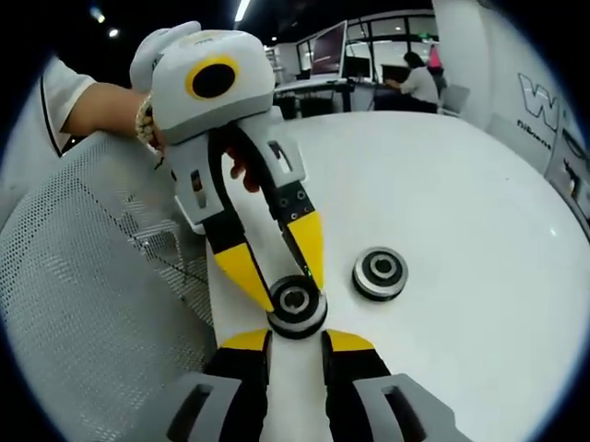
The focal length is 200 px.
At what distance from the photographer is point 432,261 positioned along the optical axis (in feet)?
0.477

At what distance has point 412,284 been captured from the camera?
0.136 metres

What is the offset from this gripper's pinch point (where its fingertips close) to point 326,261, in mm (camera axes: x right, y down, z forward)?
(21, -39, 38)

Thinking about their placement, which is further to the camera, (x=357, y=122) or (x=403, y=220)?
(x=357, y=122)

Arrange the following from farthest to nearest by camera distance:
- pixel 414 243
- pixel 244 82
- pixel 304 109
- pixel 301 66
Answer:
pixel 301 66 > pixel 304 109 > pixel 414 243 > pixel 244 82

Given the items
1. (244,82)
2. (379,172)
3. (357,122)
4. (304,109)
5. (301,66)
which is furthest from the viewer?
(301,66)

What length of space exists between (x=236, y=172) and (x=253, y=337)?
0.134 m

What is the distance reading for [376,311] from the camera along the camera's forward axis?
127 millimetres

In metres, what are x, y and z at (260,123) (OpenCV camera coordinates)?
(-0.024, -0.071, 0.110)

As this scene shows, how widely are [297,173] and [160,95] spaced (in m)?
0.096

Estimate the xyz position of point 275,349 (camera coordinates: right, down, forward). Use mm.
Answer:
(-15, 80, 117)

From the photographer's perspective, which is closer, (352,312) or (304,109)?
(352,312)

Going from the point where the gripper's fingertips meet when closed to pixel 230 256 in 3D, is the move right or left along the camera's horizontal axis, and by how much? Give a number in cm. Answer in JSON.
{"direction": "left", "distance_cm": 4.2}

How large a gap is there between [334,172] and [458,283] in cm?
21.0

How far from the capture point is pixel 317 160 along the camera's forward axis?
0.294 m

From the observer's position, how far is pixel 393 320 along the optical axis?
0.119m

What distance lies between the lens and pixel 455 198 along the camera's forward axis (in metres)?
0.200

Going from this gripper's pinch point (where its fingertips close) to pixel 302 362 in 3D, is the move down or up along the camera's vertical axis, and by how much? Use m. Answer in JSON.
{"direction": "down", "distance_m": 0.023}

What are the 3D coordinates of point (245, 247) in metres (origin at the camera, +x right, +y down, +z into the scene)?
(-0.029, 0.007, 0.106)

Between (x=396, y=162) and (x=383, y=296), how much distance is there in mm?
244

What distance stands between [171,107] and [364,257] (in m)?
0.160

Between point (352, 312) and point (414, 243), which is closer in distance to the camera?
point (352, 312)

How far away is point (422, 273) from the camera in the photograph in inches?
5.51

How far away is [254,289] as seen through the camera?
0.109 m

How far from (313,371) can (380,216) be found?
0.159 meters

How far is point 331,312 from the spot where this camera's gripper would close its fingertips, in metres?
0.022

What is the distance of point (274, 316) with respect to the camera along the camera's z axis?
11.8 centimetres
